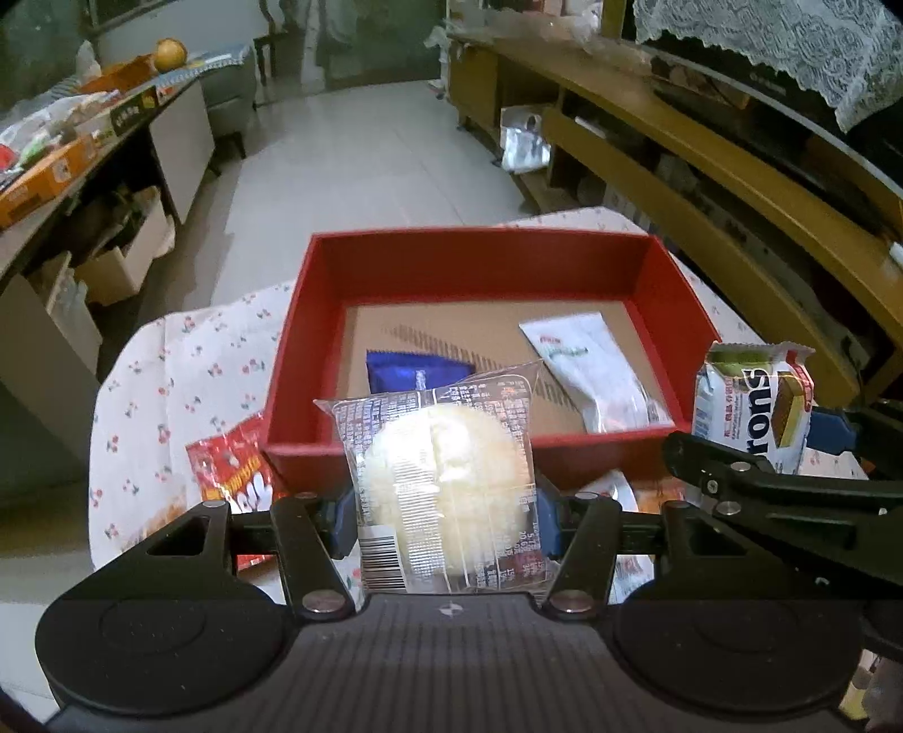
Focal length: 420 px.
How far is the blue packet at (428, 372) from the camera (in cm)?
29.3
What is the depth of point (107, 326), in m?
0.552
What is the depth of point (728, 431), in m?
0.132
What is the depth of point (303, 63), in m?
2.083
